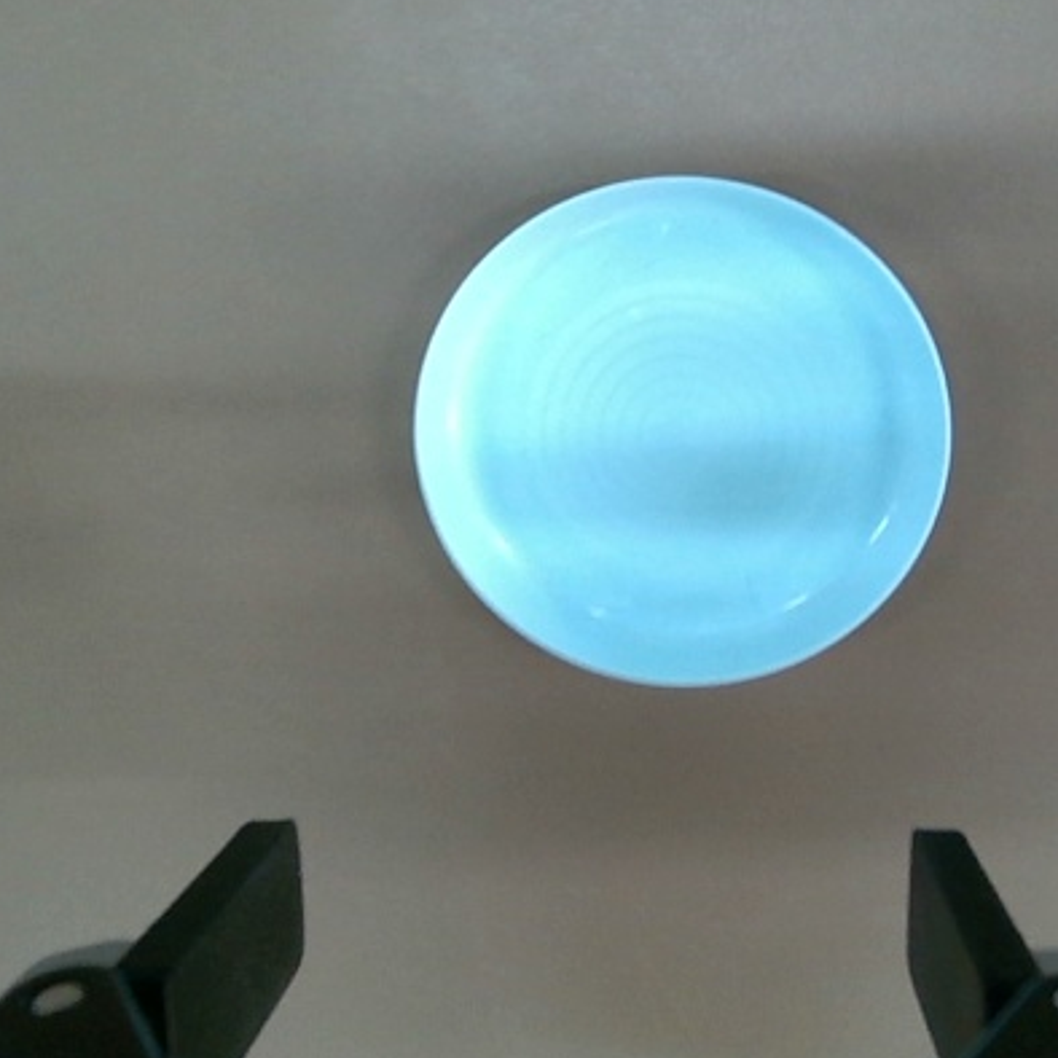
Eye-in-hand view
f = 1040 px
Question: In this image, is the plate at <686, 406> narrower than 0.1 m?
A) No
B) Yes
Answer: A) No

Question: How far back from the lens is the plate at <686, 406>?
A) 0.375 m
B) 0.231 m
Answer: A) 0.375 m

